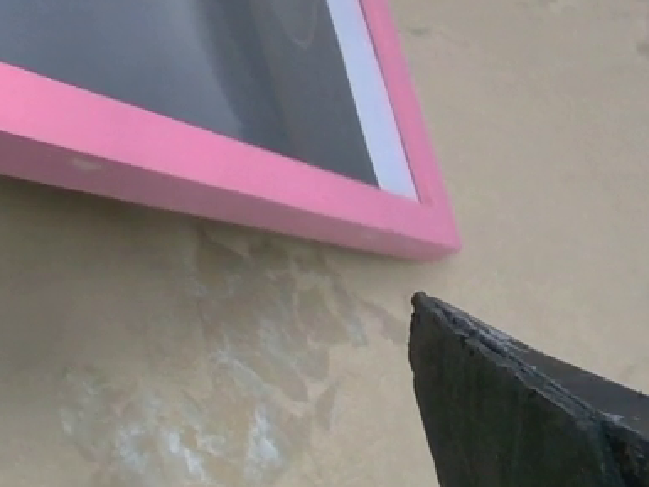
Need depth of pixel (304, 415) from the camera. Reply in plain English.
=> The camera's distance to pixel (304, 415) comes out to 32.1 cm.
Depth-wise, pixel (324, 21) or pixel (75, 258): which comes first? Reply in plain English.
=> Checking pixel (324, 21) against pixel (75, 258), the one with less depth is pixel (75, 258).
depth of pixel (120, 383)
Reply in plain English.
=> Judging by eye, pixel (120, 383) is 28.7 cm from the camera.
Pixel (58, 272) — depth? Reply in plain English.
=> Looking through the camera, pixel (58, 272) is about 28.9 cm away.
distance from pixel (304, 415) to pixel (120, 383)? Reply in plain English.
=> Pixel (120, 383) lies at a distance from pixel (304, 415) of about 8.1 cm.
